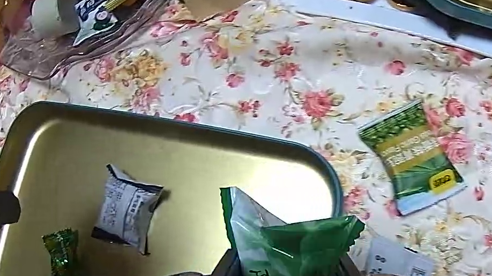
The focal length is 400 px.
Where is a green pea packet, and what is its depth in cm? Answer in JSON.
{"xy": [414, 159], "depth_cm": 26.4}
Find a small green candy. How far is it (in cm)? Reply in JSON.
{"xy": [62, 263], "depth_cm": 27.5}
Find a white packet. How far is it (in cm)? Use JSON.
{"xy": [129, 210], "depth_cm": 27.2}
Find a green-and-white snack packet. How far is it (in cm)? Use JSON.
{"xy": [312, 255], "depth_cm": 12.4}
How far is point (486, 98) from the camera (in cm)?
28.2
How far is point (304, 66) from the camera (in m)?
0.301
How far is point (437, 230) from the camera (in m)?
0.262
